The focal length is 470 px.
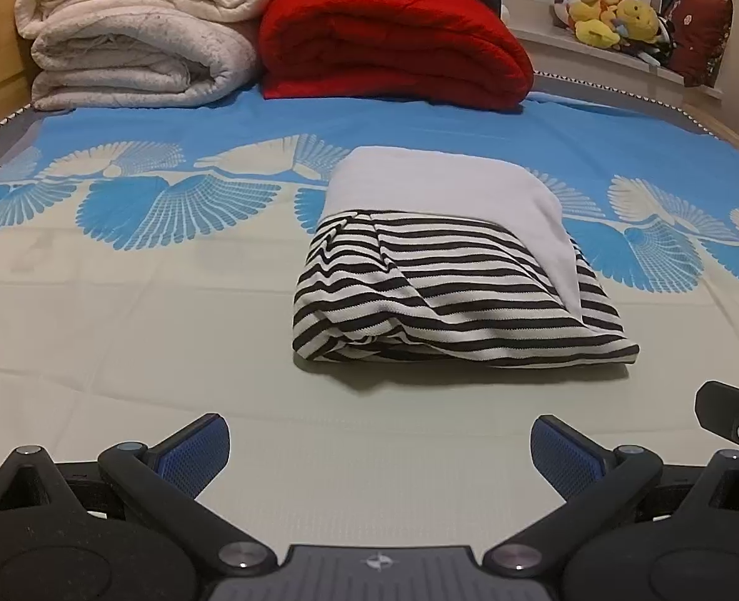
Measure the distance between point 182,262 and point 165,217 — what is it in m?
0.09

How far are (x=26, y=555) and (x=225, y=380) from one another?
0.28 metres

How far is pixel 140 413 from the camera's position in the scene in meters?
0.30

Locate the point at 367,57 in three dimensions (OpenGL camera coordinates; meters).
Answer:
(-0.006, 0.475, -0.825)

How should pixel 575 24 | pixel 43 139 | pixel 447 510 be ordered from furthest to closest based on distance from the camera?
1. pixel 575 24
2. pixel 43 139
3. pixel 447 510

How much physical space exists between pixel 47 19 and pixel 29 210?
2.007 ft

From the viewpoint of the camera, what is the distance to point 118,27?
704mm

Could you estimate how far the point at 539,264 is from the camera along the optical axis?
0.39 meters

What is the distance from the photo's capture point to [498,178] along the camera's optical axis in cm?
45.3

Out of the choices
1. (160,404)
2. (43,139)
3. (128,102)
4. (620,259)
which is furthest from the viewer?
(128,102)

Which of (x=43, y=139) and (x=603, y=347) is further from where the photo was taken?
(x=43, y=139)

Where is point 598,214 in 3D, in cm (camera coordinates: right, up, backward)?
(31.6, 12.0, -58.1)

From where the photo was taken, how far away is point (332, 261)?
0.34 m

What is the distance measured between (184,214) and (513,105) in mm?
729

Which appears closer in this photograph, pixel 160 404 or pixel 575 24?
pixel 160 404

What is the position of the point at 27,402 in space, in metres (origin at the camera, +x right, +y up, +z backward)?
(-0.270, -0.078, -0.287)

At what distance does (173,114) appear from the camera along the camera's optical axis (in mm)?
766

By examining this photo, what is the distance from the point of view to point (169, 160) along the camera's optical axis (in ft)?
2.00

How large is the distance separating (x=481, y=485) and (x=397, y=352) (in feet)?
0.37

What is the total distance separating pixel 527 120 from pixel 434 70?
0.22m

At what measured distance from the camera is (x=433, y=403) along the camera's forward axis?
32.5cm

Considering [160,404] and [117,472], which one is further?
[160,404]

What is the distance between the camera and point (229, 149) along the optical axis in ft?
2.06
